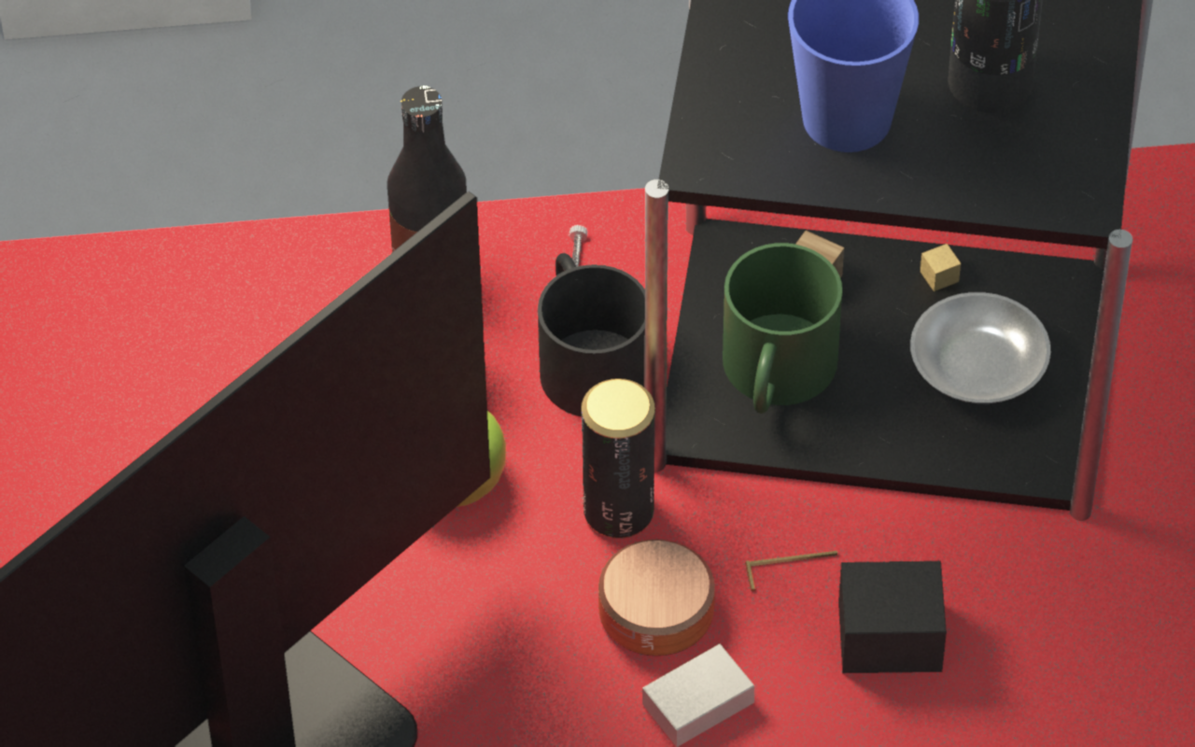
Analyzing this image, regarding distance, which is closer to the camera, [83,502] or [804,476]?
[83,502]

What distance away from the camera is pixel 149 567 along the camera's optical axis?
268.2 cm

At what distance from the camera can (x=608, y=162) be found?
14.778ft

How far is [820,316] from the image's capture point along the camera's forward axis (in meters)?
3.151

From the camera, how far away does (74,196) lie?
4480mm

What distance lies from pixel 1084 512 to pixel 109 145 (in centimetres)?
175.3

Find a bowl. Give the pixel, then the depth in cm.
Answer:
[980, 347], 315.0 cm

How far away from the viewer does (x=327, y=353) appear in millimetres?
2701

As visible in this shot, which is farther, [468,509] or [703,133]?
[468,509]

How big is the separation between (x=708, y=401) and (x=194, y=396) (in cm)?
39.4

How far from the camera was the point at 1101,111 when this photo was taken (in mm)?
2891

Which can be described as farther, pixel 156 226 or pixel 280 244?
pixel 156 226

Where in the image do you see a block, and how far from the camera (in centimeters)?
(940, 267), 317.5 centimeters

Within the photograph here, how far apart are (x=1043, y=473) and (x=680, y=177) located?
0.415 m

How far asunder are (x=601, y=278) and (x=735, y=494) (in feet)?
0.642

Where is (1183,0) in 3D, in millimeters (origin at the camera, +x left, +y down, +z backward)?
(-662, -421, -4644)

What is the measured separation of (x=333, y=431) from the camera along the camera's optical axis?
276.8 centimetres

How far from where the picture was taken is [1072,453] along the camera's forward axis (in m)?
3.094

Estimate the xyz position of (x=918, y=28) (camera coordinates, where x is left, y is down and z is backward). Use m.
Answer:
(-0.229, -0.247, -2.940)
